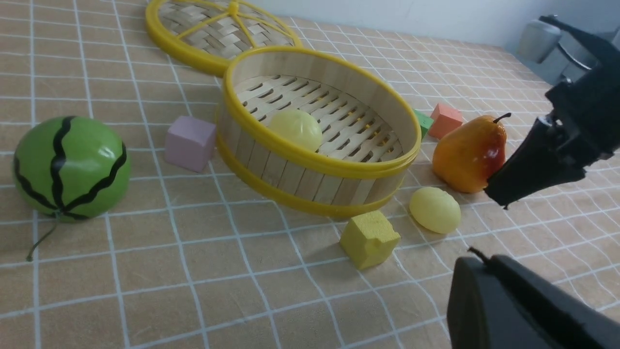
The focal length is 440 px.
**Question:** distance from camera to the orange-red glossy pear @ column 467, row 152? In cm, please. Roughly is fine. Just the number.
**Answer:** 50

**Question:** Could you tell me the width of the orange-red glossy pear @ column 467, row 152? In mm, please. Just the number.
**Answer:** 79

